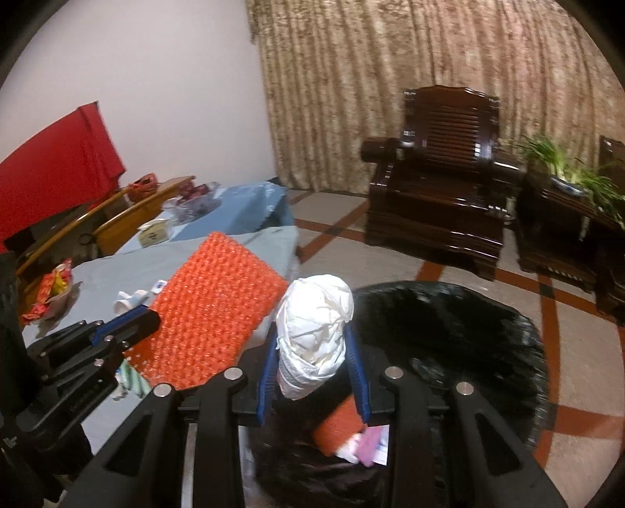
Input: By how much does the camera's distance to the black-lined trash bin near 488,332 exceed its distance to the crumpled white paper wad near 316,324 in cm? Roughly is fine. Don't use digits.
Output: thirteen centimetres
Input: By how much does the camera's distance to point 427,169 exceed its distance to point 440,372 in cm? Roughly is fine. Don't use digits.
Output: one hundred twelve centimetres
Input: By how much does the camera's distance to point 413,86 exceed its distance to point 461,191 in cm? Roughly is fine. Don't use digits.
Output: nineteen centimetres
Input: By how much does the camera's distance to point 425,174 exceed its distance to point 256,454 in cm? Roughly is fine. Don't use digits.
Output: one hundred twenty-seven centimetres
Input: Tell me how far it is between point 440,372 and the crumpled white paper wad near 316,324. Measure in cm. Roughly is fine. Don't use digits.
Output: thirty-two centimetres
